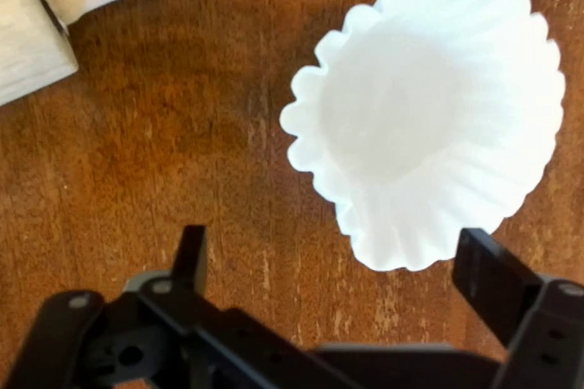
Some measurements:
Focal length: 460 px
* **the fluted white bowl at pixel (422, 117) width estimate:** 13.5 cm
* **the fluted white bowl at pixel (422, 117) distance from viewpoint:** 26.3 cm
